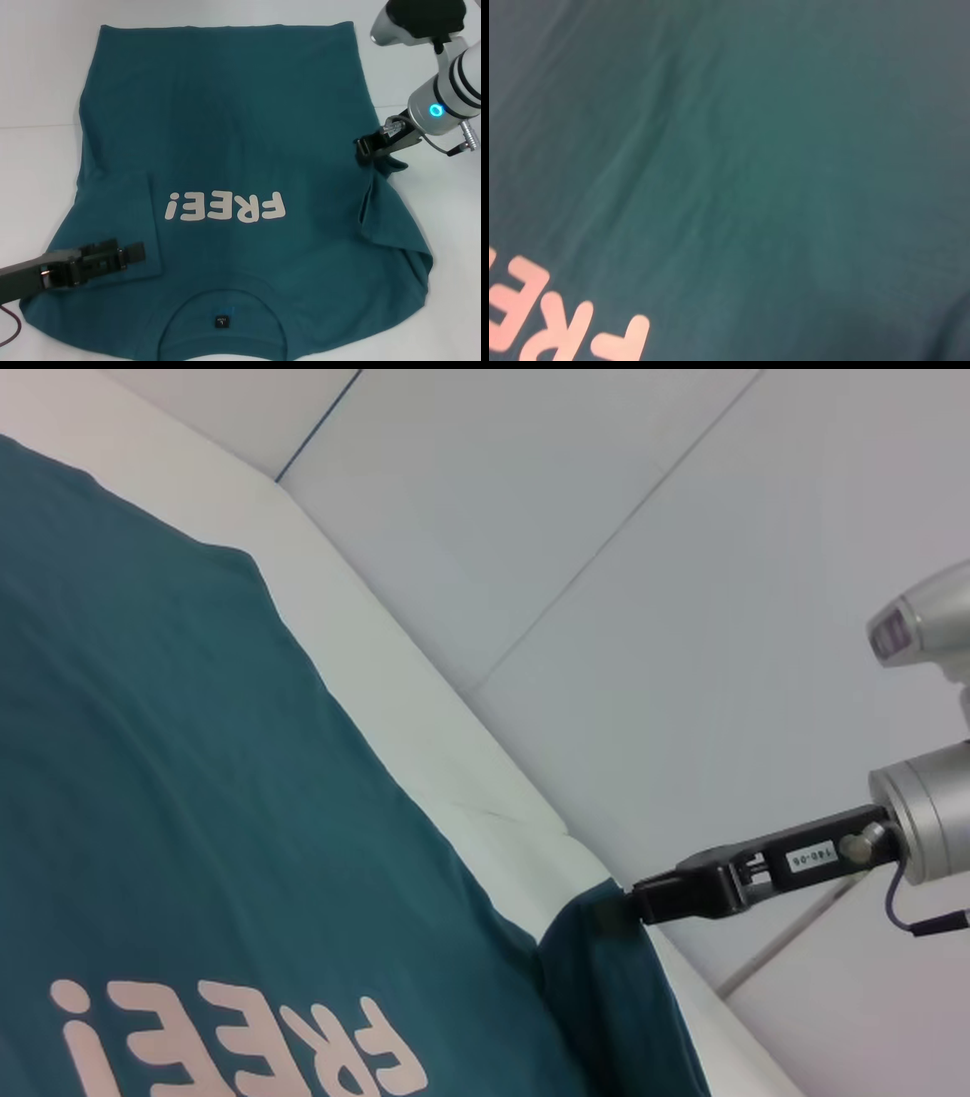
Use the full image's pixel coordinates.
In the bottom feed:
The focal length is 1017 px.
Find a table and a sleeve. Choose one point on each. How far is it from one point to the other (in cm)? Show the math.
Table: pixel (435, 771), depth ≈ 77.6 cm
Sleeve: pixel (620, 1022), depth ≈ 52.9 cm
Gap across the image ≈ 16.1 cm
Depth gap = 77.6 − 52.9 = 24.7 cm
Distance = √(gap across the image² + depth gap²) = √(16.1² + 24.7²) = 29.5 cm
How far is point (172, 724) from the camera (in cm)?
51.1
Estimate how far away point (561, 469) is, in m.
0.993
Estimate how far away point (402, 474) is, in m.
1.100
